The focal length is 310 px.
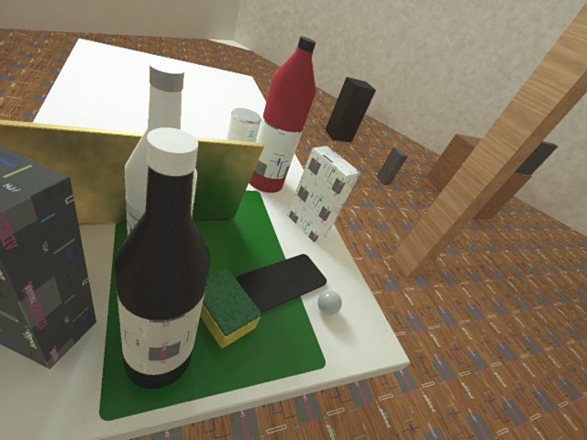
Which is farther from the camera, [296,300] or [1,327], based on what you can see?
[296,300]

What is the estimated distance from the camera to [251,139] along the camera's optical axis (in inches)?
28.70

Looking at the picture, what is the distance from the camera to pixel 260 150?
458mm

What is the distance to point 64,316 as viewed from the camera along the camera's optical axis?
1.050 feet

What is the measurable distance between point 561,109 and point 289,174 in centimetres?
113.4

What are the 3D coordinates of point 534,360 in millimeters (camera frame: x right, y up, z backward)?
(1259, -736, -1608)

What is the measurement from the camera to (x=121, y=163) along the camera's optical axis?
1.322 feet

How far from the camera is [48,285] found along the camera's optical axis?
10.92 inches

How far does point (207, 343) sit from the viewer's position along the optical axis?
40.9cm

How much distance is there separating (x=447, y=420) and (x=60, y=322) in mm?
1421

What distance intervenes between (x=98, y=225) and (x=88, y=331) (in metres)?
0.19

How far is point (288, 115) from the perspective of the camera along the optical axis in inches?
23.08

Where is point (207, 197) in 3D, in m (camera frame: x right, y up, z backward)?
(-0.144, 0.038, -0.516)

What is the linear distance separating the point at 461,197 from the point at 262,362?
1394 mm

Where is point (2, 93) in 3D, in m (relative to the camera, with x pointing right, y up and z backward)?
(-1.808, 0.789, -1.909)

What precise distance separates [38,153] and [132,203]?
0.13 meters

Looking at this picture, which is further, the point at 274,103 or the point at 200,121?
the point at 200,121

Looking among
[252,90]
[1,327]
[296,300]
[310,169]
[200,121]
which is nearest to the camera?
[1,327]

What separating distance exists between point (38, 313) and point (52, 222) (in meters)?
0.10

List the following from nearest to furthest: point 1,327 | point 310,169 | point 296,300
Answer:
point 1,327 → point 296,300 → point 310,169

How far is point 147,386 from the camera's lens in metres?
0.35

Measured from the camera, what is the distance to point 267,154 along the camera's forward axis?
642 millimetres

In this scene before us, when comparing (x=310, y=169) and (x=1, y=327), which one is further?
(x=310, y=169)
